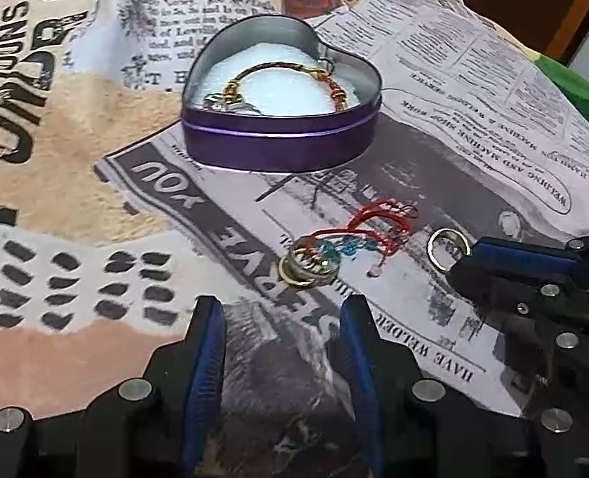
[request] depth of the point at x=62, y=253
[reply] 14.6 cm
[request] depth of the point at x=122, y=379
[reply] 11.2 cm
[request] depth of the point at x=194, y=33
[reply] 25.1 cm
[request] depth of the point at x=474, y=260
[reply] 16.5 cm
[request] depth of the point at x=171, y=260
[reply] 15.4 cm
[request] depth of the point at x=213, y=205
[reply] 19.0 cm
